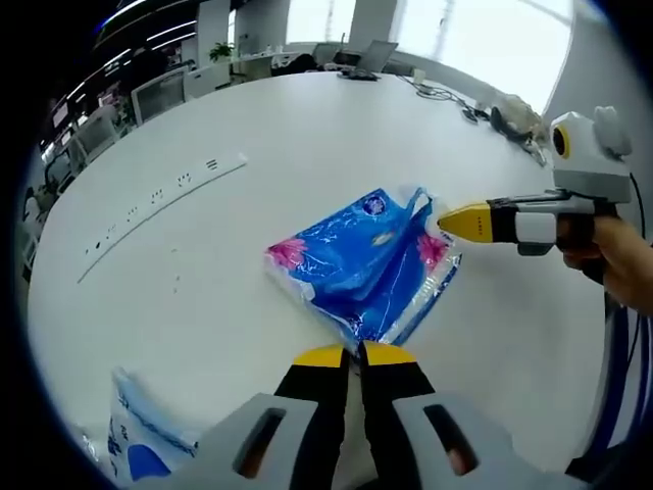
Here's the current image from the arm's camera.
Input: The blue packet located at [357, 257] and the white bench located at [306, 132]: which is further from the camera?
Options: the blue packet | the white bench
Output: the white bench
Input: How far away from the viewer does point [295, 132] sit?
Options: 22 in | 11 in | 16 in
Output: 11 in
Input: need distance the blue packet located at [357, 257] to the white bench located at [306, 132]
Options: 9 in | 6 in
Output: 9 in
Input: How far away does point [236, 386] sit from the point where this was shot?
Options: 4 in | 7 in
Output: 4 in
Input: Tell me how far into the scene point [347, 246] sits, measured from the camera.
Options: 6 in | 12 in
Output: 6 in
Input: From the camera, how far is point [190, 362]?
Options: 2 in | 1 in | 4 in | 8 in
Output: 4 in
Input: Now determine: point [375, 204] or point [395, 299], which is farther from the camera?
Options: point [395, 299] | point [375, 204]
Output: point [375, 204]
